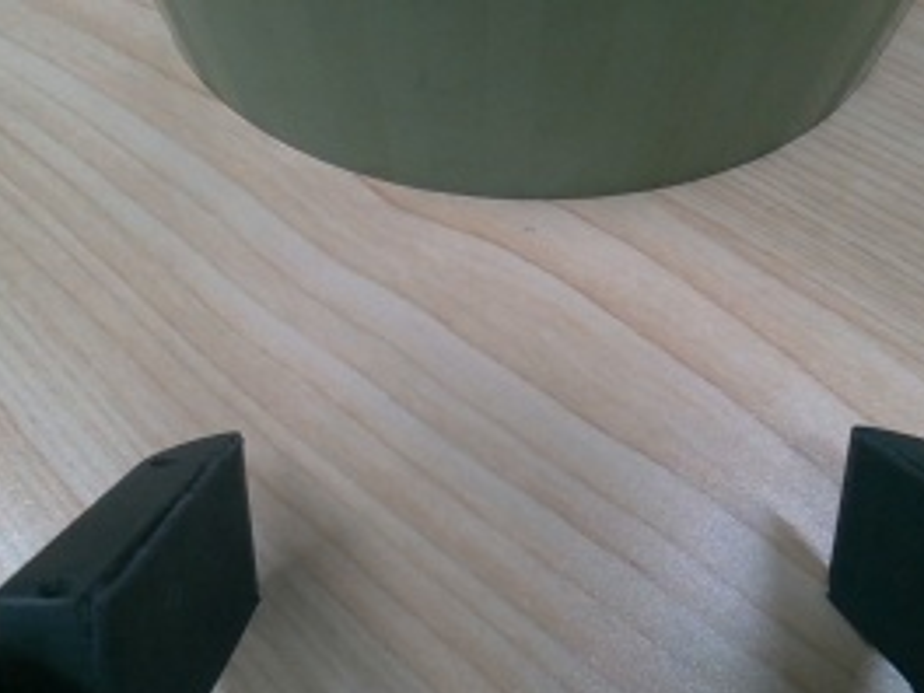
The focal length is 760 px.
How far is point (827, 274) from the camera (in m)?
0.128
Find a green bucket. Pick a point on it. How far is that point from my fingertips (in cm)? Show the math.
Where the fingertips would meet: pixel (541, 464), depth ≈ 11.2 cm
Green bucket: pixel (530, 89), depth ≈ 10.0 cm
Ahead = object depth − fingertip depth = 10.0 − 11.2 = -1.2 cm
Right of the fingertips ≈ -0.2 cm
Down from the fingertips ≈ -5.0 cm
Distance = √(ahead² + right² + down²) = √((-1.2)² + (-0.2)² + (-5.0)²) = 5.1 cm
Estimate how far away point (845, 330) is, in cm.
12.2
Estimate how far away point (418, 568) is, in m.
0.103
